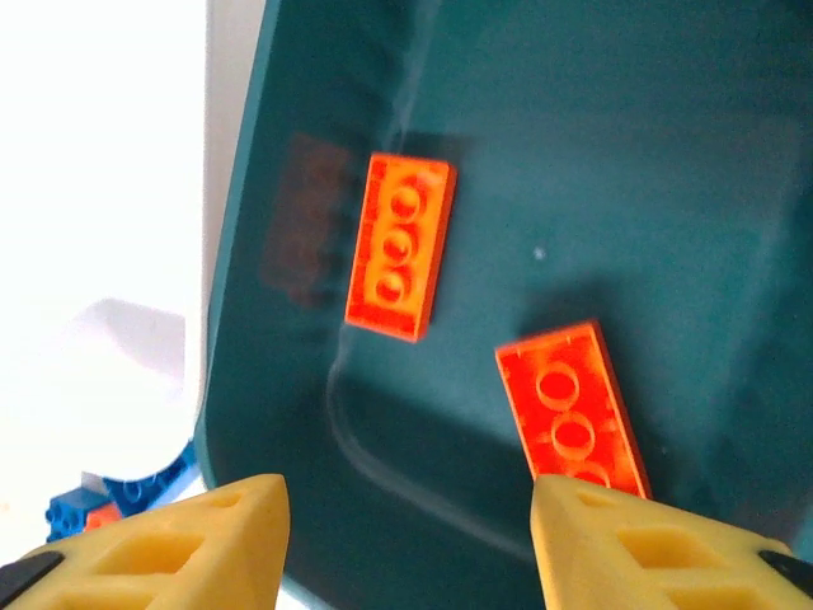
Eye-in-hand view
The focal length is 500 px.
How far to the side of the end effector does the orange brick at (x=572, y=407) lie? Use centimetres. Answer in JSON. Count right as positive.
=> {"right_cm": 5.1}
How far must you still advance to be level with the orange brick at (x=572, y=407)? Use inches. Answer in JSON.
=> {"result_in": 2.3}
